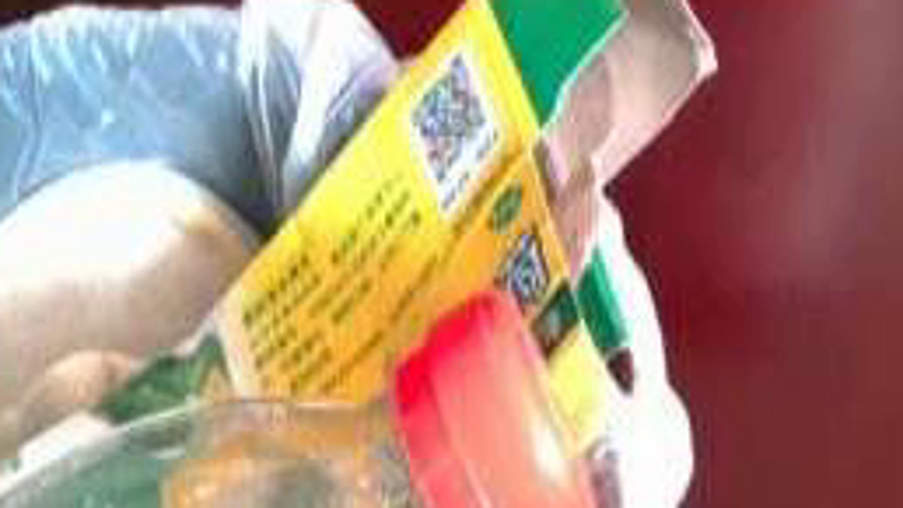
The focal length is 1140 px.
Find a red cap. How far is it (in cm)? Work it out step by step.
Position in the image: (502, 485)
Opposite edges: (415, 476), (557, 418)
Apparent span = √((557 − 415)² + (476 − 418)²) = 153 px
Real span ≈ 2.0 cm
Distance from the camera = focal length × real span ÷ apparent span = 1140 × 2.0 ÷ 153 = 14.9 cm
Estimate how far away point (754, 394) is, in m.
0.49
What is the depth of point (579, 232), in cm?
18.9
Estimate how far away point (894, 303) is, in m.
0.46
